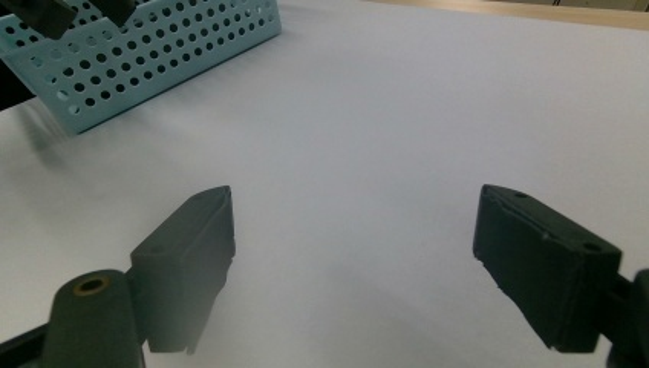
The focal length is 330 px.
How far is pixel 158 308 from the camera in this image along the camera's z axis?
0.07 metres

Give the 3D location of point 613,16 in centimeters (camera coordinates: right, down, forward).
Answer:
(31.3, -18.1, 35.8)

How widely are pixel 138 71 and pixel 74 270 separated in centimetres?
21.0

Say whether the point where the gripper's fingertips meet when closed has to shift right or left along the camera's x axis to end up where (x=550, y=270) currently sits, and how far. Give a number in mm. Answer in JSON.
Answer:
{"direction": "right", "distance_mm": 40}

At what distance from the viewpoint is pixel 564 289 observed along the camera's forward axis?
68mm

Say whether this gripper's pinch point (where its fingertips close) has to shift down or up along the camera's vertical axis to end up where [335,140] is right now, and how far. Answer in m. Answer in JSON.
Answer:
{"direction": "up", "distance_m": 0.039}

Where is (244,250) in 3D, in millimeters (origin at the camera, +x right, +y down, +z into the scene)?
(-46, 38, 191)

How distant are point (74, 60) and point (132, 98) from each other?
0.06 metres

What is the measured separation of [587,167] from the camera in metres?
0.19

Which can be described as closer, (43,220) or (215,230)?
(215,230)

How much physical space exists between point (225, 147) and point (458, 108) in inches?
7.23

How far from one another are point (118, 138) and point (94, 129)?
0.141 ft

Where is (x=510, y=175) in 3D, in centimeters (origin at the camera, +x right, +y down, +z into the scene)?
(11.1, -0.5, 19.7)

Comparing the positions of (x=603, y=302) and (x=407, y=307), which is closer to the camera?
(x=603, y=302)

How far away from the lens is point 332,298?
6.36 inches

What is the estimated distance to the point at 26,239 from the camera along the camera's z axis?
9.00 inches

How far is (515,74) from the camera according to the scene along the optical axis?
10.73 inches

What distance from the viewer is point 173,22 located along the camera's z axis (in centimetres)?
33.0

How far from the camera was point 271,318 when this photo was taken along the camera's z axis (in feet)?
0.52

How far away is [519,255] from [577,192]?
5.43 inches

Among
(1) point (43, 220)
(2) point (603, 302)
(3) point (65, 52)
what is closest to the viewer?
(2) point (603, 302)

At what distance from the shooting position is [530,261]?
7.6 centimetres

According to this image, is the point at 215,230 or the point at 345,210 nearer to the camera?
the point at 215,230

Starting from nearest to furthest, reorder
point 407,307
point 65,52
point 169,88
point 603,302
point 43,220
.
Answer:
1. point 603,302
2. point 407,307
3. point 43,220
4. point 65,52
5. point 169,88

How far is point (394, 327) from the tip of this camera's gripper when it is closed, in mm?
71

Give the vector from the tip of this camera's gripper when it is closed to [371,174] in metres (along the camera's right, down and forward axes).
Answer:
(0.022, -0.013, 0.106)

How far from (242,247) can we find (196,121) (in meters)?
0.16
